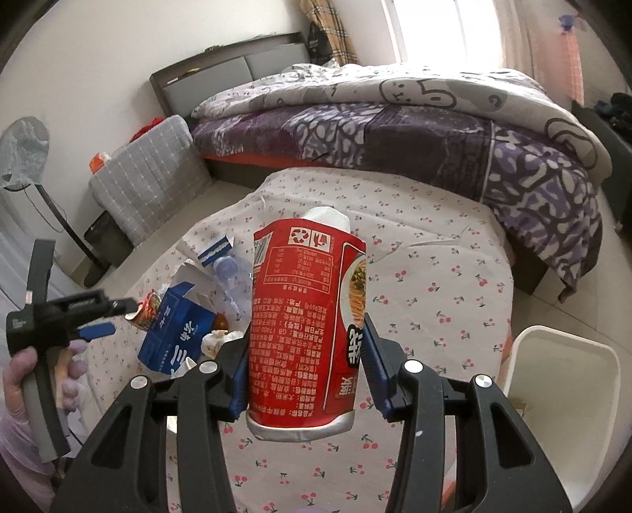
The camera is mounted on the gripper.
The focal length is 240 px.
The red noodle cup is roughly 0.043 m across.
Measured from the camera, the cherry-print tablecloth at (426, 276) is 0.275 m away.
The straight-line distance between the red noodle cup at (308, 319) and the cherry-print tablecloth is 0.240 m.
